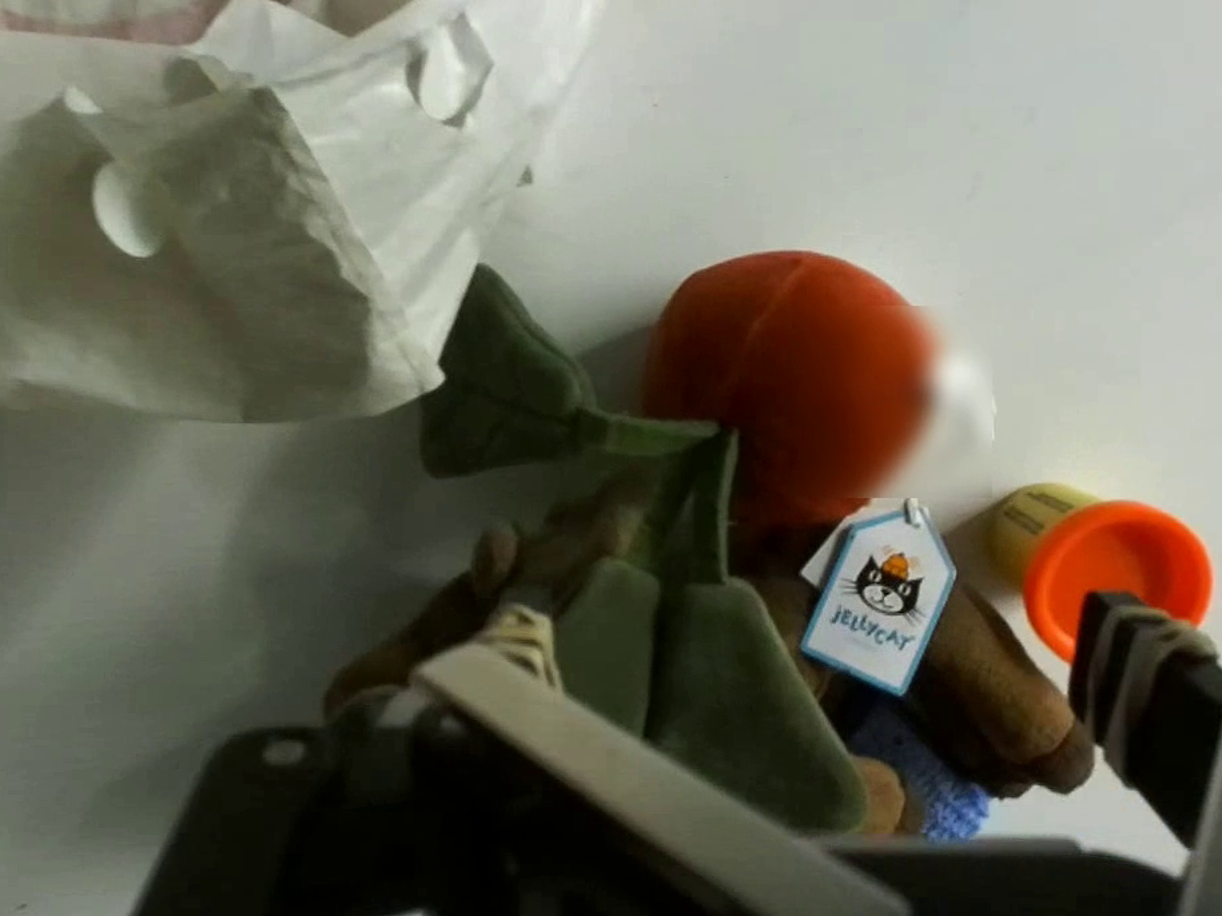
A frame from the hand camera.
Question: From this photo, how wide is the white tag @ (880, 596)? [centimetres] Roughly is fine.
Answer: About 4 cm.

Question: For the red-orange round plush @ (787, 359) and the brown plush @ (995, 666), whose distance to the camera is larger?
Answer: The brown plush.

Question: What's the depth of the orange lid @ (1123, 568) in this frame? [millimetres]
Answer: About 286 mm.

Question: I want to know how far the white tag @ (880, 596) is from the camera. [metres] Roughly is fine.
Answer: About 0.29 m.

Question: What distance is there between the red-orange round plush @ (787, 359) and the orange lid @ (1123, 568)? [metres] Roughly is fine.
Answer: About 0.12 m.

